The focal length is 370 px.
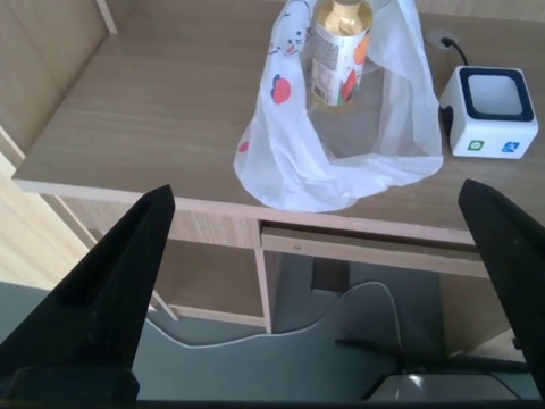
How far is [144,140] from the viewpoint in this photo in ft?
1.764

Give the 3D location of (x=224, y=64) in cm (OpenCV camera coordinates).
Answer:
(-8.2, -23.4, 63.8)

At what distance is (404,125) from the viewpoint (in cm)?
51.1

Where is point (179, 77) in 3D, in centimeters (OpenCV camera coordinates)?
(-15.1, -20.5, 61.8)

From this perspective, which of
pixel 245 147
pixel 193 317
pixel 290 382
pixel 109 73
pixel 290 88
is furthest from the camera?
pixel 193 317

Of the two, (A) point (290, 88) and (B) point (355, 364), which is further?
(B) point (355, 364)

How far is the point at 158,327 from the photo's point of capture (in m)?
1.119

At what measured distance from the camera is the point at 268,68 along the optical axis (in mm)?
401

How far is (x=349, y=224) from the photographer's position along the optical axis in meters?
0.471

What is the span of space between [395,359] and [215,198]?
829mm

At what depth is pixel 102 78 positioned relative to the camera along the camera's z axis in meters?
0.616

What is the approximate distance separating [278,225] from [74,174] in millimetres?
287

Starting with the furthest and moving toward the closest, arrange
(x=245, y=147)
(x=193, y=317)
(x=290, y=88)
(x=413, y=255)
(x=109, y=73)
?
(x=193, y=317) → (x=109, y=73) → (x=413, y=255) → (x=245, y=147) → (x=290, y=88)

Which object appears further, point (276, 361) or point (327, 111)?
point (276, 361)

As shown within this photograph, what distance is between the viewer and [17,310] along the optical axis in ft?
3.894

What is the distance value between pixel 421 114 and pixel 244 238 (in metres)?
0.306

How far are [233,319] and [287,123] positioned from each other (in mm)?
799

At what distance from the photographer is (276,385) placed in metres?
1.013

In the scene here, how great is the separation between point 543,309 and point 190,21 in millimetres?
761

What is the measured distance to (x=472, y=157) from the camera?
51.8 centimetres

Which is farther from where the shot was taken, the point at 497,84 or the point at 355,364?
the point at 355,364

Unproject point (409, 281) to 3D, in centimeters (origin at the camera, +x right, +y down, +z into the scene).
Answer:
(42.5, 24.0, 116.8)

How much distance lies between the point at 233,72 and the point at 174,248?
63.4cm
